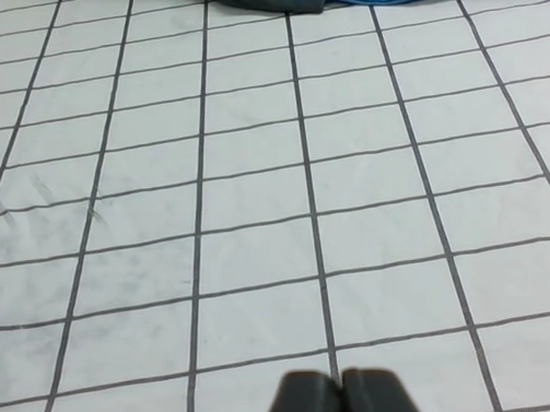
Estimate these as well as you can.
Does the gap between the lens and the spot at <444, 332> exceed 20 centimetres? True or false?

true

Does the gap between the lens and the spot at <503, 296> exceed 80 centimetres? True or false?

false

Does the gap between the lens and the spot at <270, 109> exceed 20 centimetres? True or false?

true

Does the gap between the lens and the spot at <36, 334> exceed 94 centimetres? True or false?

false

